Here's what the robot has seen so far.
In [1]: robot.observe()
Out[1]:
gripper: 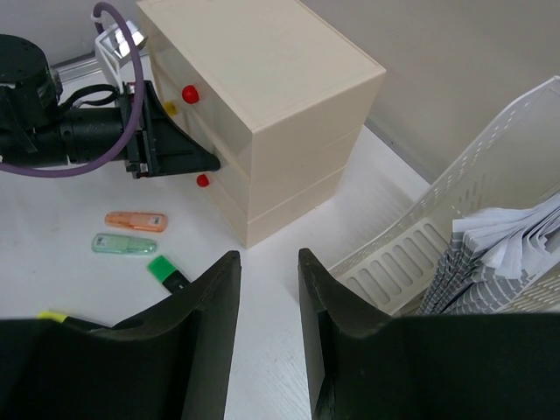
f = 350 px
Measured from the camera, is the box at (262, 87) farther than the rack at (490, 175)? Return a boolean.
False
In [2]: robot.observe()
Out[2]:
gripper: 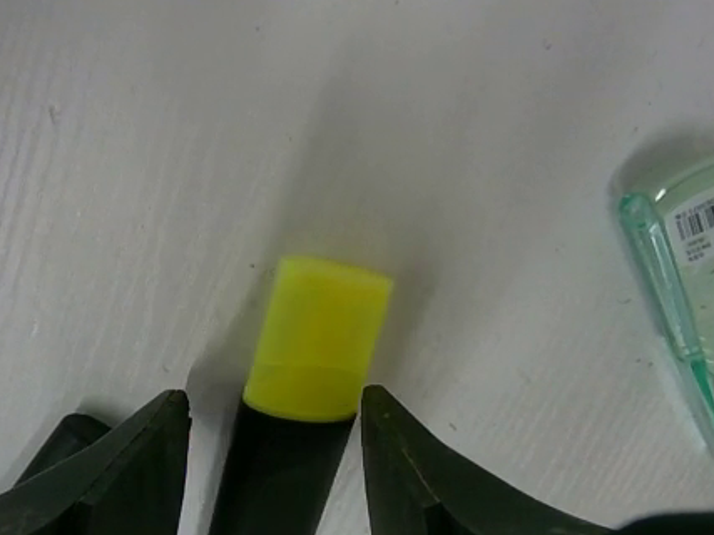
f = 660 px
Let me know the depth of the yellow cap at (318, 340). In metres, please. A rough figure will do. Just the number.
0.14
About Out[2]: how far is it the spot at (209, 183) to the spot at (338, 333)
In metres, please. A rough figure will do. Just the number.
0.04
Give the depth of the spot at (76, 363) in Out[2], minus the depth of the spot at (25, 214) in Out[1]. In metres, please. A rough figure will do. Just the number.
-0.35
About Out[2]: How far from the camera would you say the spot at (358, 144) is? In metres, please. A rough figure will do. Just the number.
0.14
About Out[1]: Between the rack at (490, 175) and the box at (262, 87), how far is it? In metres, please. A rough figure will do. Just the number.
0.31
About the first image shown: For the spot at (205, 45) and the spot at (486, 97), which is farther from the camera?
spot at (486, 97)
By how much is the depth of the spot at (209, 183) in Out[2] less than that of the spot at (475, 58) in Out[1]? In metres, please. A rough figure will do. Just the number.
0.33
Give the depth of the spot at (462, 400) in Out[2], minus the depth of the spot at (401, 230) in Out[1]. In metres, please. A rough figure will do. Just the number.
-0.34
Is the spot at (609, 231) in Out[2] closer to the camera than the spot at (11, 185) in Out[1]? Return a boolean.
True
